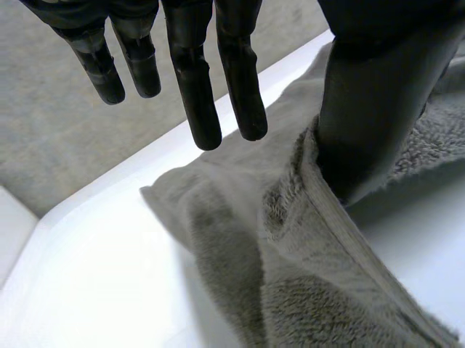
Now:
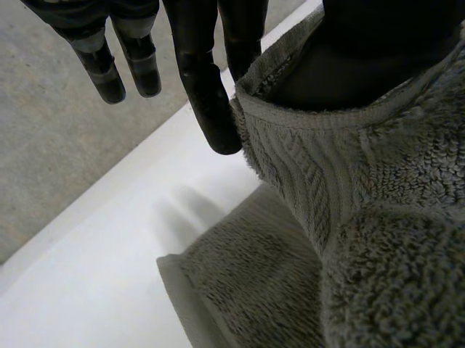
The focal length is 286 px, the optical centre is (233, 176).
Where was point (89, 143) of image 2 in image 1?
[126, 127]
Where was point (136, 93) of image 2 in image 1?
[168, 93]
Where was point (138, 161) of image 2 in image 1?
[160, 147]
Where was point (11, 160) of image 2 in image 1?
[70, 133]
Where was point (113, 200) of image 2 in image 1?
[136, 174]
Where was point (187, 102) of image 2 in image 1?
hidden
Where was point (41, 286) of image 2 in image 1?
[79, 224]
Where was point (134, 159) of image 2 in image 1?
[157, 145]
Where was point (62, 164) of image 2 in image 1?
[104, 140]
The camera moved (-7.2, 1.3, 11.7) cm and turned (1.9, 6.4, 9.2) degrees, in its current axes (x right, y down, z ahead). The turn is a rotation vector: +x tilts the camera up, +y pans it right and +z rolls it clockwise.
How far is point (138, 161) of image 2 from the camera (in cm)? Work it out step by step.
In image 1: (160, 147)
Lens distortion: small
Without the rotation = (160, 147) rotated by (-1.9, -6.4, -9.2) degrees = (122, 171)
Shift in x = 122 - 138 = -16 px
Pixels from centre = 122 - 233 = -111 px
Depth = (focal length * move right - pixels from centre * move ahead) / shift = (286 * (-7.2) - (-111) * 11.7) / (-16) = (-2059.2 - (-1298.7)) / (-16) = -760.5 / (-16) = 47.5 cm
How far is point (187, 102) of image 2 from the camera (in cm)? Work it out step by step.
In image 1: hidden, so can't triangulate
Depth by eye ≈ 56.7 cm
